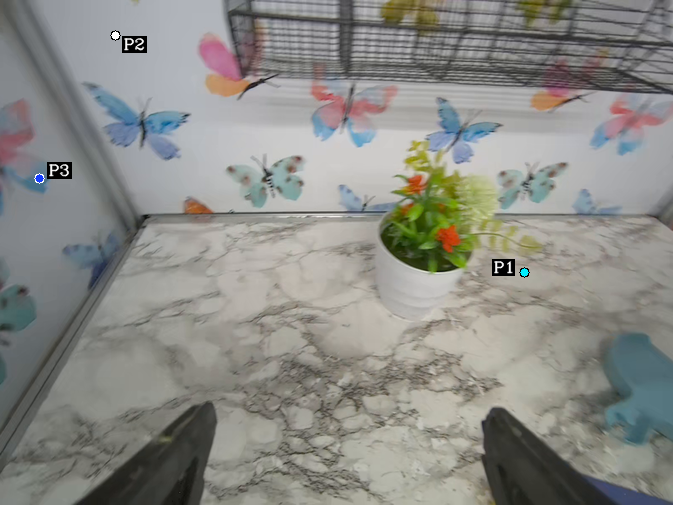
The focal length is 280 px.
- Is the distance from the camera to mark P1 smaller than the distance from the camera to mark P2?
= no
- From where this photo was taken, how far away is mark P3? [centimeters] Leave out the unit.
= 43
